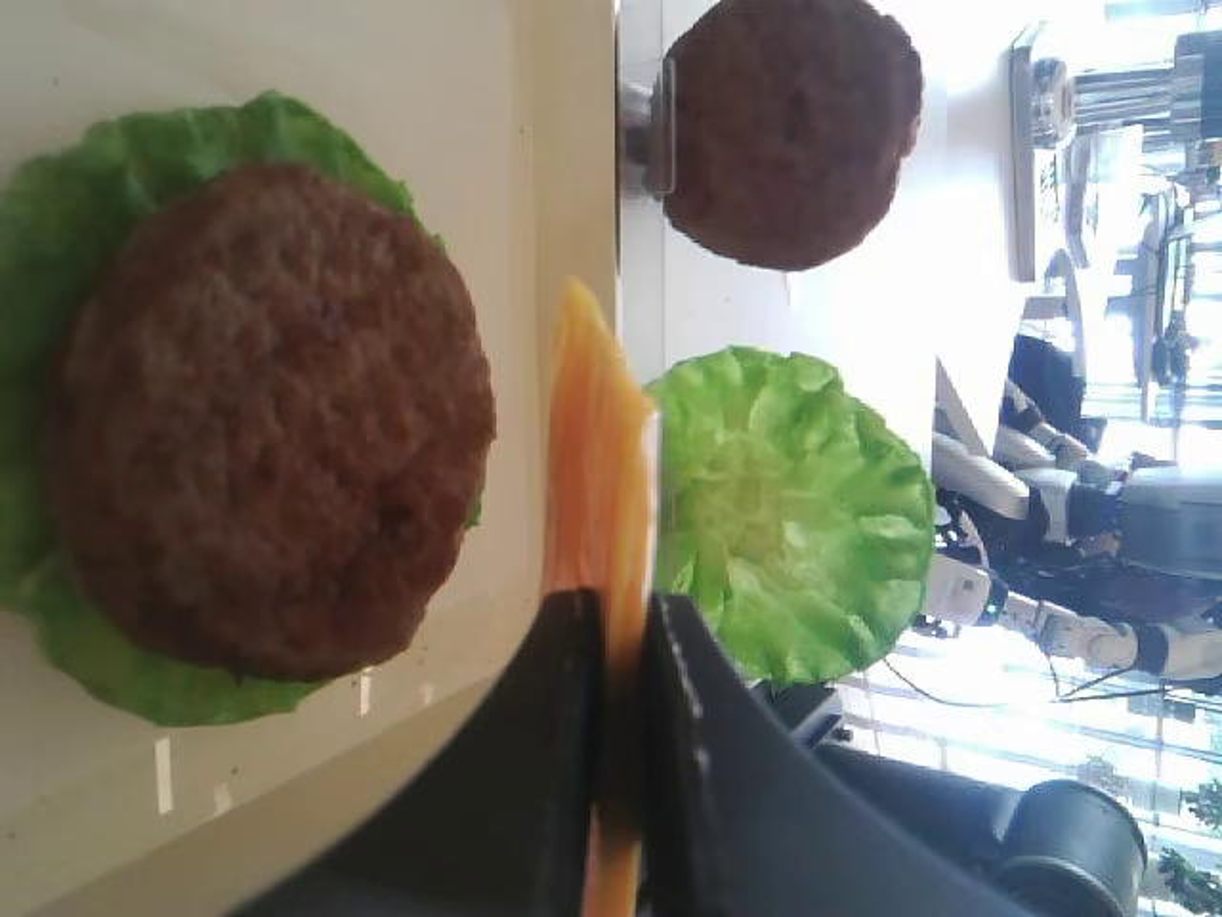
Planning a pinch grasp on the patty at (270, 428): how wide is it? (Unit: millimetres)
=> About 83 millimetres across.
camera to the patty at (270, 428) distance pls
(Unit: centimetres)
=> Roughly 15.9 centimetres.
